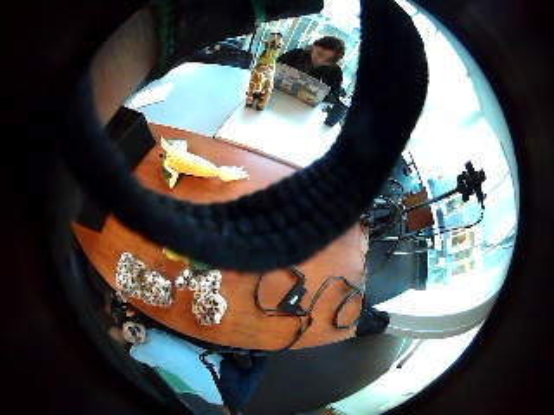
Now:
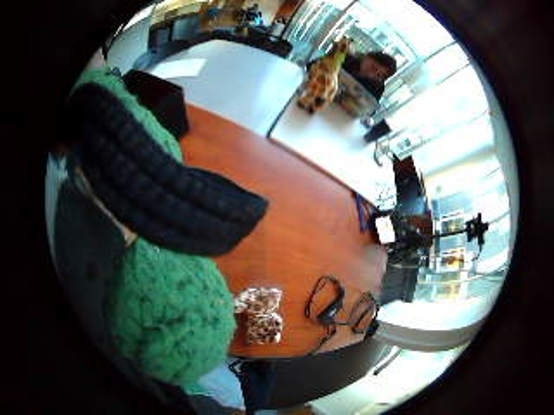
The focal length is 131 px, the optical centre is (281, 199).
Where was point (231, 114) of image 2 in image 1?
[187, 127]
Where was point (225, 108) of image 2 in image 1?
[183, 122]
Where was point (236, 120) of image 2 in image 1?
[190, 130]
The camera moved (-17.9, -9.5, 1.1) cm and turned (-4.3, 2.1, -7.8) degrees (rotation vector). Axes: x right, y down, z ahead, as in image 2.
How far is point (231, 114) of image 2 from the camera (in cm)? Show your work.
In image 1: (187, 127)
Lens distortion: too large to triangulate
Depth by eye ≈ 34.1 cm
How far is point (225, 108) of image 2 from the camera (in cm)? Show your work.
In image 1: (183, 122)
Lens distortion: too large to triangulate
Depth by eye ≈ 33.8 cm
